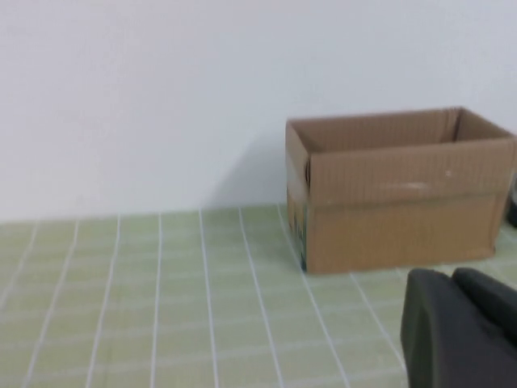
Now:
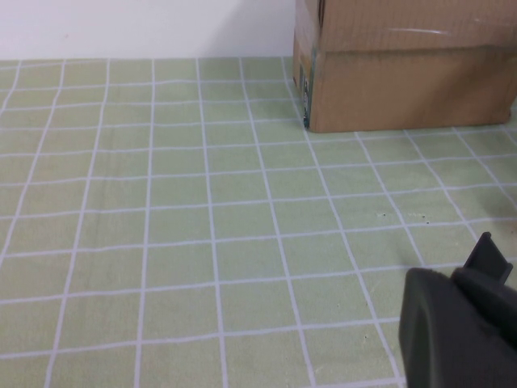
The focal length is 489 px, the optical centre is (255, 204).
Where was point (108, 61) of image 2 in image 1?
[119, 216]
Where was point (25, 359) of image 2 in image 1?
out of view
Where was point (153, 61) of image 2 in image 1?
[159, 214]
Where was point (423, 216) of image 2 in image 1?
hidden
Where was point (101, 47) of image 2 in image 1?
[112, 205]
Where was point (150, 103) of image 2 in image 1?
[157, 255]
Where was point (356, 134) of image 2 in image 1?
[351, 275]
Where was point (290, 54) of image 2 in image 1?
[285, 202]
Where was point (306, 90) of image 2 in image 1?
[301, 237]
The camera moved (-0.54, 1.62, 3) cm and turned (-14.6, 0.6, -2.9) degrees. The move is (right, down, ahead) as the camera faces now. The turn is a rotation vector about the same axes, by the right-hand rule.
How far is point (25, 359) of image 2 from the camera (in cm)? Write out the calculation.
In image 1: out of view, so can't triangulate
Estimated depth ≈ 28.9 cm
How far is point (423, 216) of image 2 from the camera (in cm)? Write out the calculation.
In image 1: hidden, so can't triangulate
Estimated depth ≈ 38.5 cm
